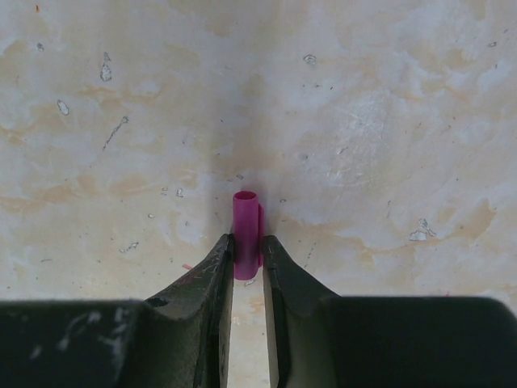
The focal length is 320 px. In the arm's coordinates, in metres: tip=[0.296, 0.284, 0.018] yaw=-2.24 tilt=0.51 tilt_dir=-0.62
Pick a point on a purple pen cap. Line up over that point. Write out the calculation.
Purple pen cap: pixel (248, 212)
Where the gripper would land: (250, 239)
Gap right in the image ≈ -0.001 m
Gap up in the image ≈ 0.017 m
Image right, in the arm's axes = (cos(yaw), sin(yaw)) = (cos(-2.24), sin(-2.24)) = (-0.620, -0.784)
Image up, in the arm's axes = (-sin(yaw), cos(yaw)) = (0.784, -0.620)
Move = gap right × image right + gap up × image up = -0.001 × (-0.620, -0.784) + 0.017 × (0.784, -0.620) = (0.014, -0.010) m
New position = tip + move = (0.296, 0.284) + (0.014, -0.010) = (0.310, 0.274) m
Distance to move = √(0.014² + (-0.010)²) = 0.017 m
Lined up before moving (within 0.02 m)? 0.017 < 0.02, so yes
